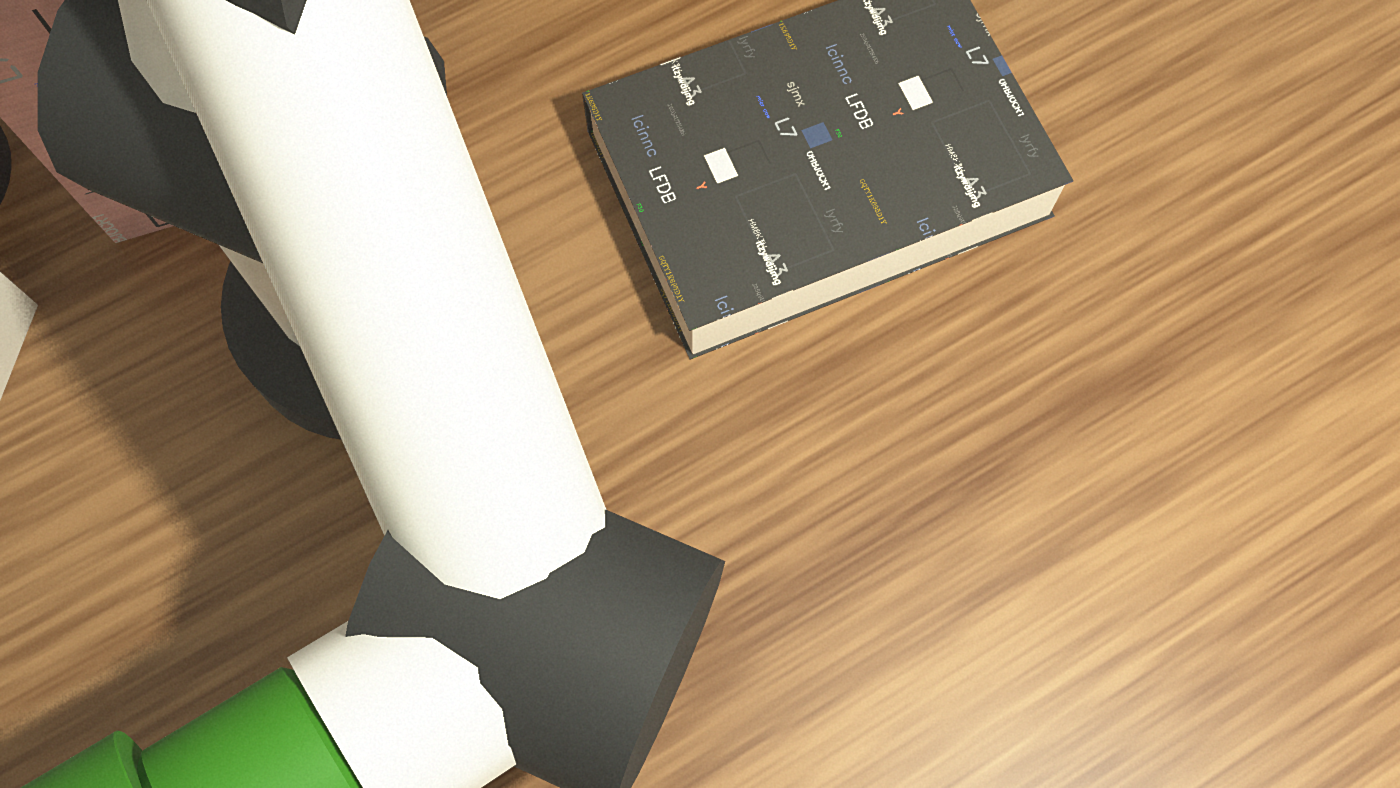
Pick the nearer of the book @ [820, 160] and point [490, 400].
point [490, 400]
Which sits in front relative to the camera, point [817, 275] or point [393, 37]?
point [393, 37]
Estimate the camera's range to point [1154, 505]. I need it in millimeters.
~575 millimeters
